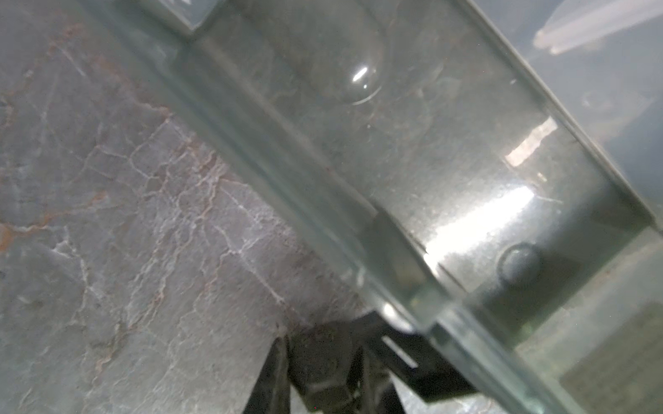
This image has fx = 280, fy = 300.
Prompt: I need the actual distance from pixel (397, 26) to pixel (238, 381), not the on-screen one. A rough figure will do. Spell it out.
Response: Five inches.

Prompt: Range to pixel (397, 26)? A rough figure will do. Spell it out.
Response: Three inches.

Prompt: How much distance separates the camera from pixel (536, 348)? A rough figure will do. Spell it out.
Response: Four inches.

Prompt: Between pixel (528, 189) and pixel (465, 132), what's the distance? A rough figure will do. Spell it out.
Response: One inch.

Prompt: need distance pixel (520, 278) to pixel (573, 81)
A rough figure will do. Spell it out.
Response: Two inches.

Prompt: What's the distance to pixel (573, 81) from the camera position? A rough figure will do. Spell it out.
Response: Three inches.

